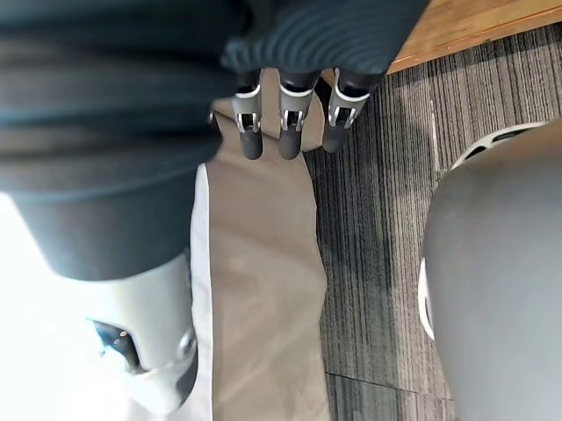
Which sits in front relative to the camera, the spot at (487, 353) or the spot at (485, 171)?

The spot at (487, 353).

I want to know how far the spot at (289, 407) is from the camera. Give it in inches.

13.4in.

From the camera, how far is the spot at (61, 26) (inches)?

1.5in.

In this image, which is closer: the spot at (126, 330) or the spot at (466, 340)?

The spot at (126, 330).

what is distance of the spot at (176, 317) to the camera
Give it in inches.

2.9in.

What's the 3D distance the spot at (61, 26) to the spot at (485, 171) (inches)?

8.0in.

